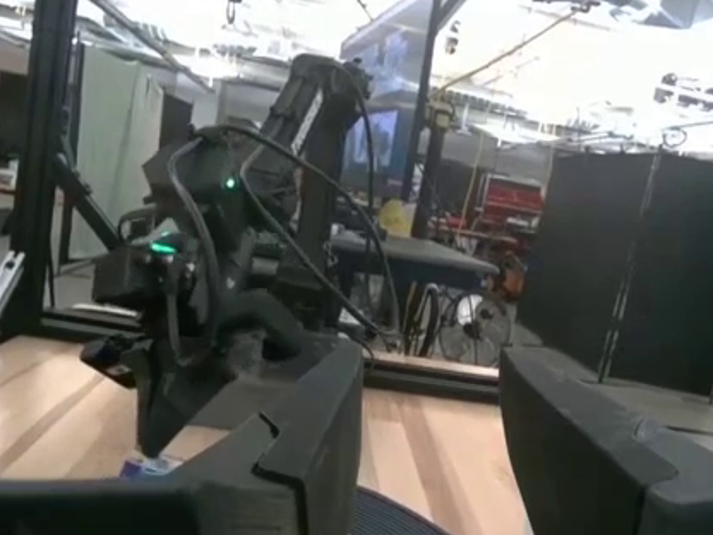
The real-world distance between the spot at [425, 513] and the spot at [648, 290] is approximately 392 cm.
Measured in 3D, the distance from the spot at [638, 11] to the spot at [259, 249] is 497 cm.
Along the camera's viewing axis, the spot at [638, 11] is 438 cm out.
